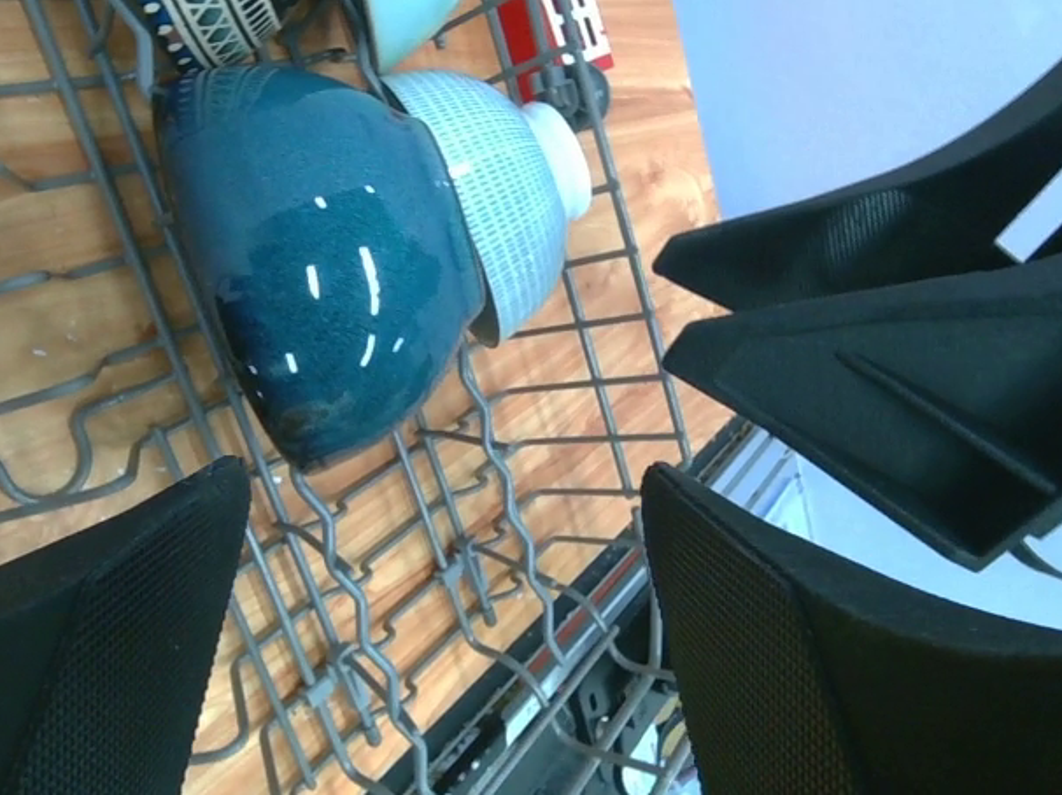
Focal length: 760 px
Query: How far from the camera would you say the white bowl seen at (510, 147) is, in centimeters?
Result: Roughly 25.3 cm
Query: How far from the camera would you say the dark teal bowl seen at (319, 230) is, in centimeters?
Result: Roughly 17.8 cm
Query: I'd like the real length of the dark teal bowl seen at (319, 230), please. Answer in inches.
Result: Roughly 3.9 in
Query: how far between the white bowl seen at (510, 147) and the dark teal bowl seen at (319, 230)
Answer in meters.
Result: Roughly 0.100 m
